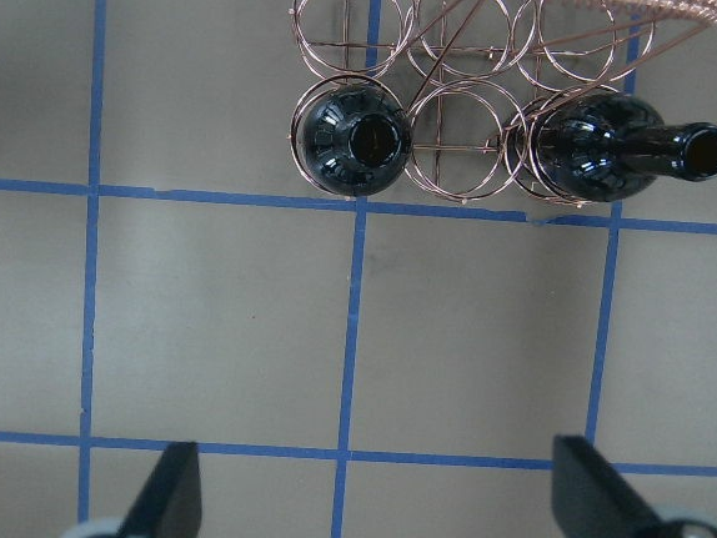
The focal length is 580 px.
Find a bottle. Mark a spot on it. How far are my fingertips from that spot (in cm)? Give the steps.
Where the fingertips would meet: pixel (372, 451), depth ≈ 16.0 cm
Bottle: pixel (605, 145), depth ≈ 34.9 cm
Ahead = object depth − fingertip depth = 34.9 − 16.0 = 18.9 cm
Right of the fingertips ≈ 15.3 cm
Down from the fingertips ≈ -11.4 cm
Distance = √(ahead² + right² + down²) = √(18.9² + 15.3² + (-11.4)²) = 26.9 cm
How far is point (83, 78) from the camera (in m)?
0.510
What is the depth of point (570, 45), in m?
0.518
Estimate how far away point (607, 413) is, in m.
0.550
